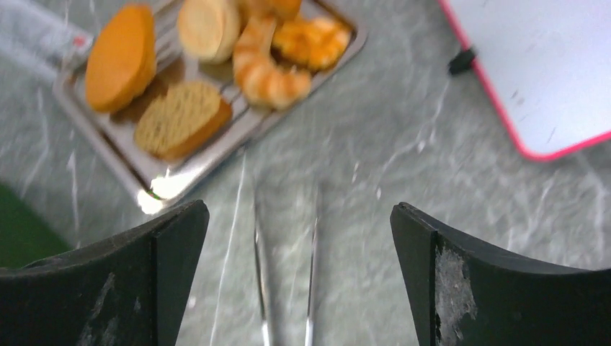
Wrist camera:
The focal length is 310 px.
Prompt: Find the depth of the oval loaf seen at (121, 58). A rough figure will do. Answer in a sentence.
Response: The camera is 358 millimeters from the oval loaf seen at (121, 58).

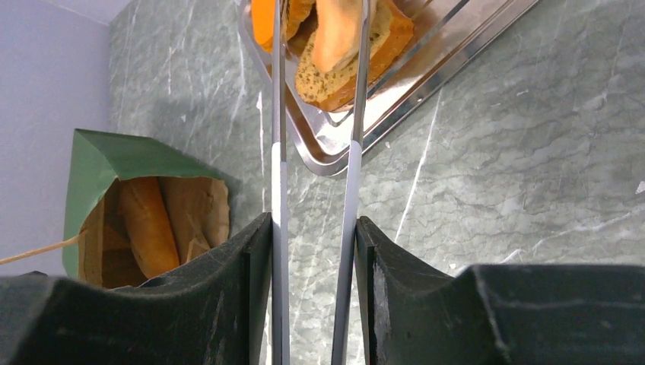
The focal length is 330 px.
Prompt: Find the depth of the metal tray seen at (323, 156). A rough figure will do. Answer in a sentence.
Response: The camera is 318 millimeters from the metal tray seen at (323, 156).

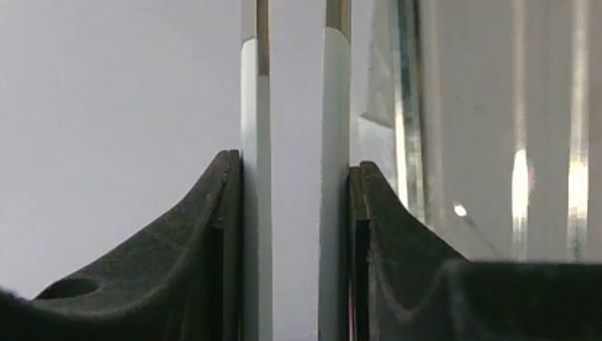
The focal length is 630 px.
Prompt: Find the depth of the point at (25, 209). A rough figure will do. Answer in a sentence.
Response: The camera is 639 millimeters from the point at (25, 209).

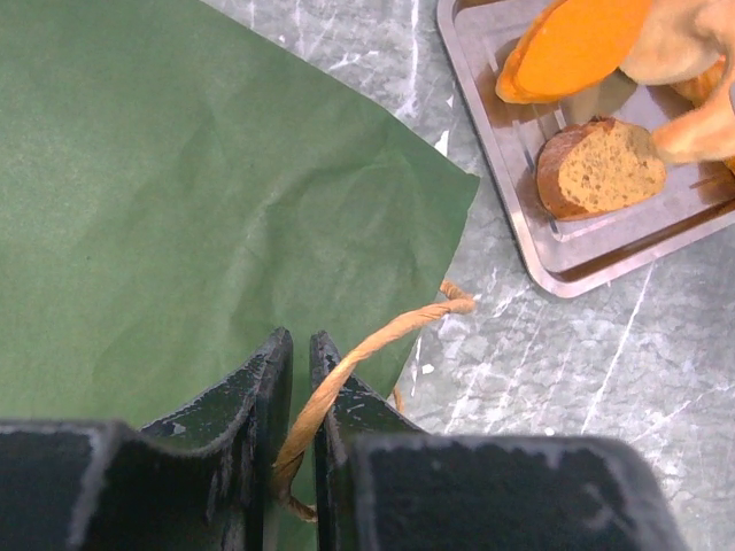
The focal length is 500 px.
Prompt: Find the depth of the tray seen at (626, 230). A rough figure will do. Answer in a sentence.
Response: The camera is 432 millimeters from the tray seen at (626, 230).

